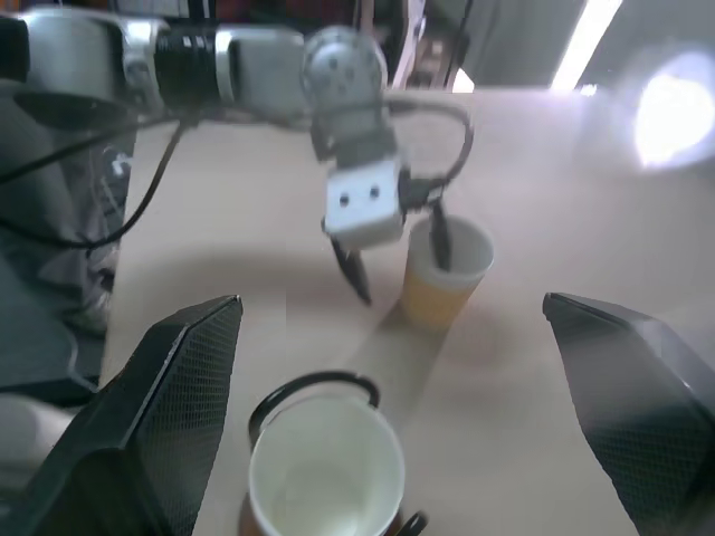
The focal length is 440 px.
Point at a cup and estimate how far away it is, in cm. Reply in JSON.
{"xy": [436, 295], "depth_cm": 36.0}
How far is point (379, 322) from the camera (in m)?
0.401
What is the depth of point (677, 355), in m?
0.068
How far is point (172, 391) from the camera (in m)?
0.067
